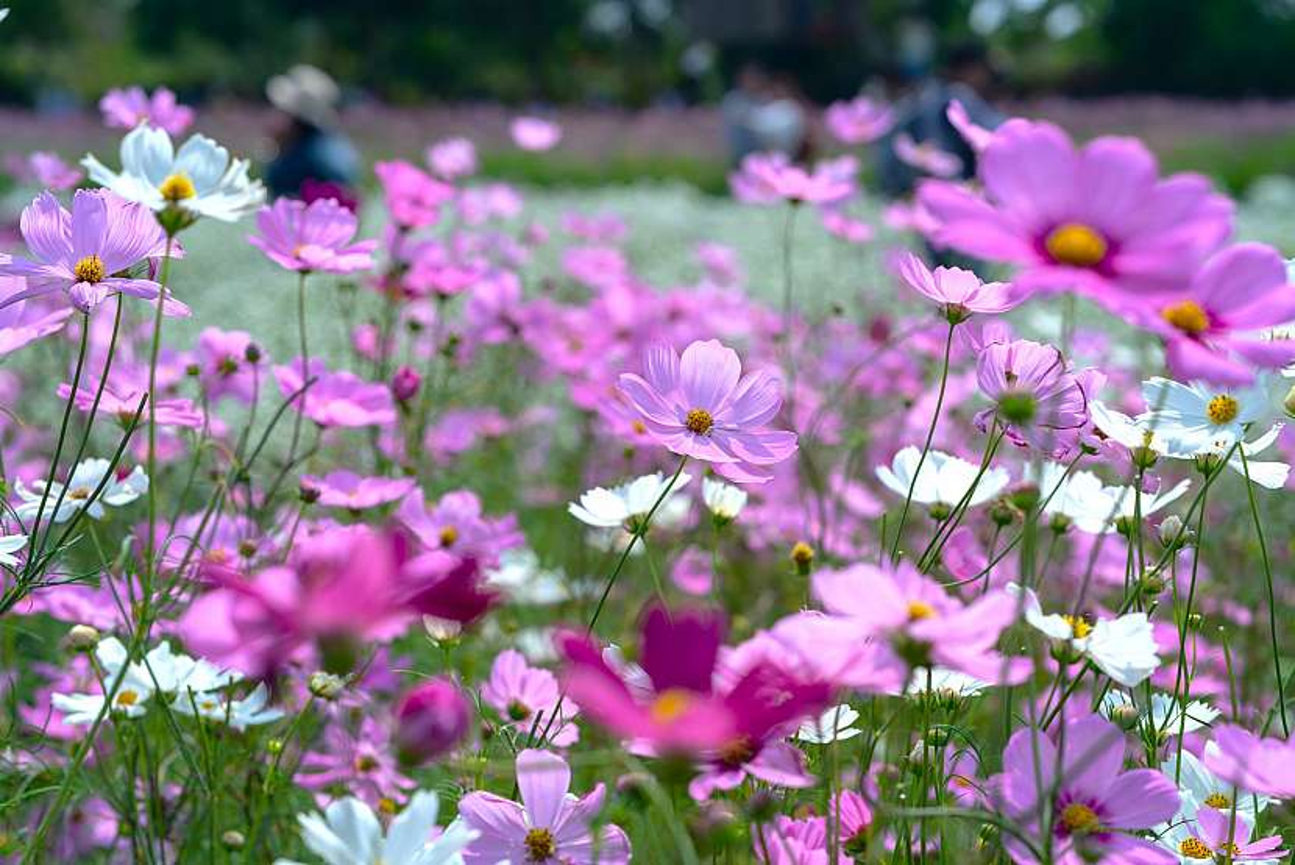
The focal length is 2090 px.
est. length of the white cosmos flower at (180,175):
0.064 m
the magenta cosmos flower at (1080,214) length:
0.082 m
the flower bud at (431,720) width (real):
0.018 m
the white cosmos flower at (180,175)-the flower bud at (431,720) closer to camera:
the flower bud
